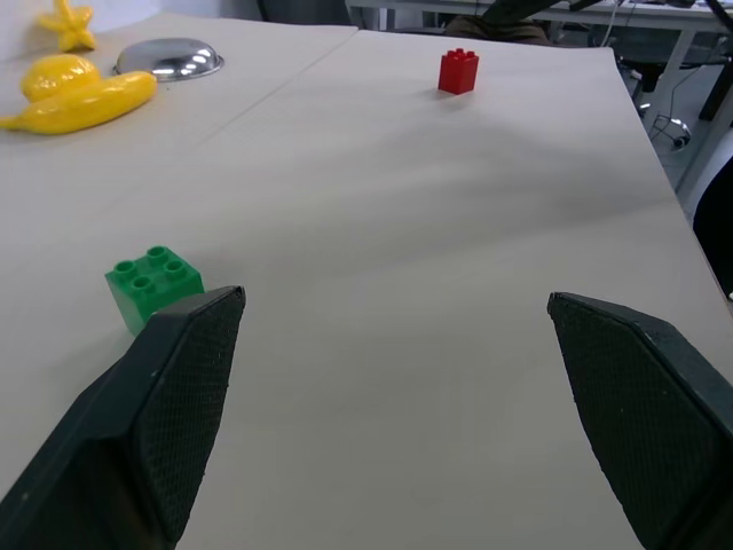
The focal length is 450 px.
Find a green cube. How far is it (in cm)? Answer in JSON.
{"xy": [154, 281], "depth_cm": 21.0}
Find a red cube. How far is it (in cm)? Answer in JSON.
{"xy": [459, 65], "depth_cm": 51.3}
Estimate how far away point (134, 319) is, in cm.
21.6
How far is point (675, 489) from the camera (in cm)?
6.3
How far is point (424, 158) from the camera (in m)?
0.396
